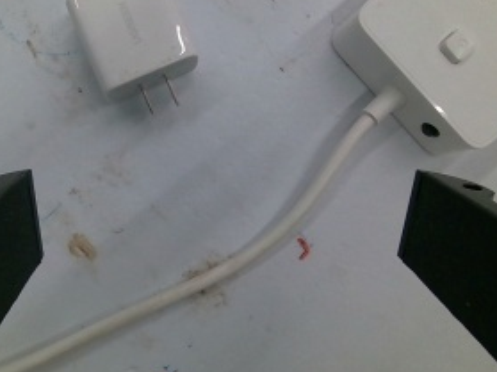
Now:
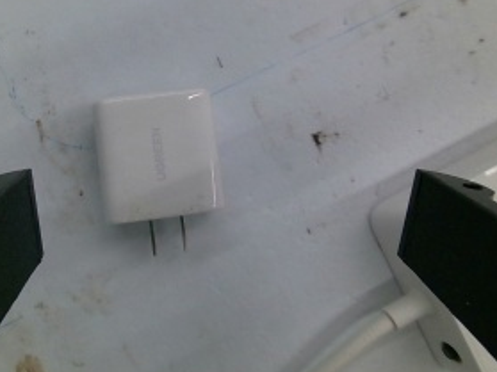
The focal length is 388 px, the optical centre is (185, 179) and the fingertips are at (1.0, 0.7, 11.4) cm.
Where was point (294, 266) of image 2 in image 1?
[278, 102]
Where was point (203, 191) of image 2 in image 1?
[174, 42]
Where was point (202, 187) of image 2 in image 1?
[172, 40]
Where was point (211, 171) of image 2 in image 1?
[176, 26]
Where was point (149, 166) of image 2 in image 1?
[125, 35]
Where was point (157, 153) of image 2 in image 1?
[129, 23]
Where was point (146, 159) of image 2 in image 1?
[121, 30]
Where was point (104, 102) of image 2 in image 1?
out of view
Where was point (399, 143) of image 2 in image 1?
out of view
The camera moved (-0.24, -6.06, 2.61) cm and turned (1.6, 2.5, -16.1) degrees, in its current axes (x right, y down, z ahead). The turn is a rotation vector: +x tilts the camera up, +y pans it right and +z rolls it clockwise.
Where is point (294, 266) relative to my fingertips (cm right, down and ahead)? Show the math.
Match in image 1: (278, 102)
Lens distortion: small
With the camera's turn undone = (278, 102) rotated by (-1.6, -2.5, 16.1) degrees = (276, 140)
Disparity in y = 140 - 266 = -126 px
Pixels from centre = 140 - 179 = -39 px
Depth = (focal length * move down - pixels from centre * move ahead) / disparity = (388 * (-6.06) - (-39) * 2.61) / (-126) = (-2351.28 - (-101.79)) / (-126) = -2249.49 / (-126) = 17.9 cm
Right of the camera = (x - centre x) * depth / focal length = (294 - 185) * 17.9 / 388 = 5.0 cm
Down from the camera = (y - centre y) * depth / focal length = (266 - 179) * 17.9 / 388 = 4.0 cm
Offset = (right, down, depth) - fingertips = (5.0, 4.0, 17.9) - (1.0, 0.7, 11.4) = (4.0, 3.3, 6.5) cm
Between the fingers? no
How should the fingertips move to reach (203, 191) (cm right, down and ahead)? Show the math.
Match in image 1: (174, 42)
Lens distortion: small
With the camera's turn undone = (174, 42) rotated by (-1.6, -2.5, 16.1) degrees = (194, 54)
Disparity in y = 54 - 191 = -137 px
Pixels from centre = 54 - 179 = -125 px
Depth = (focal length * move down - pixels from centre * move ahead) / disparity = (388 * (-6.06) - (-125) * 2.61) / (-137) = (-2351.28 - (-326.25)) / (-137) = -2025.03 / (-137) = 14.8 cm
Right of the camera = (x - centre x) * depth / focal length = (203 - 185) * 14.8 / 388 = 0.7 cm
Down from the camera = (y - centre y) * depth / focal length = (191 - 179) * 14.8 / 388 = 0.5 cm
Offset = (right, down, depth) - fingertips = (0.7, 0.5, 14.8) - (1.0, 0.7, 11.4) = (-0.3, -0.2, 3.4) cm
Between the fingers? no
